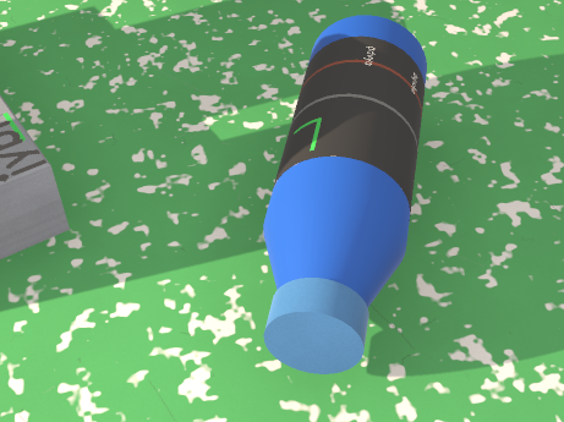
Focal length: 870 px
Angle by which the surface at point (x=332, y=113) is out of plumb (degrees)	75
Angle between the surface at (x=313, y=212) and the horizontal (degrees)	26
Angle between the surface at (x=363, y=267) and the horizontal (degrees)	52
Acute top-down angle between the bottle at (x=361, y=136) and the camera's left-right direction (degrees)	79
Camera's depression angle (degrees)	44
